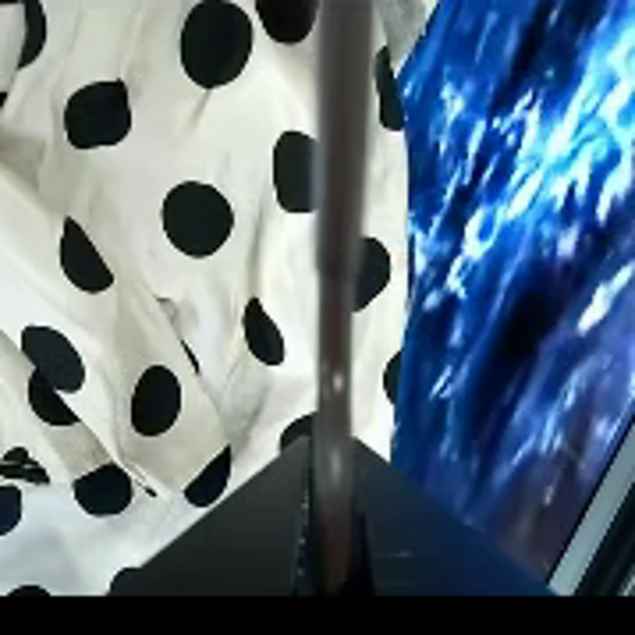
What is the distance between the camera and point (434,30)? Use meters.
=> 0.320 meters
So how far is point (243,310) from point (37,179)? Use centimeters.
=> 10.0 centimeters
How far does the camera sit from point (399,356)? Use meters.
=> 0.355 meters
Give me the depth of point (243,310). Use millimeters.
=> 347 millimeters
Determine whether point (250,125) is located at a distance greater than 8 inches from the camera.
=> yep
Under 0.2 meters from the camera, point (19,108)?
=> nope
